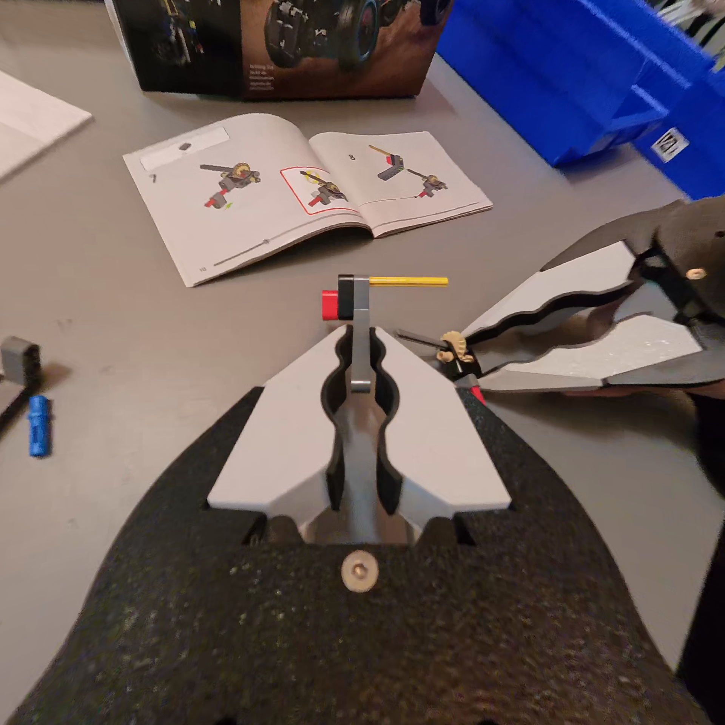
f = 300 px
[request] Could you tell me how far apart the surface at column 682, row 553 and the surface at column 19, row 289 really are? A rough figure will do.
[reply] Roughly 39 cm
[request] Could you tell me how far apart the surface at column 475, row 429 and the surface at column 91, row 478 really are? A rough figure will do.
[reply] Roughly 15 cm
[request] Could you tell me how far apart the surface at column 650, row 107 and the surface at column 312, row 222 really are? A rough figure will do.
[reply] Roughly 51 cm
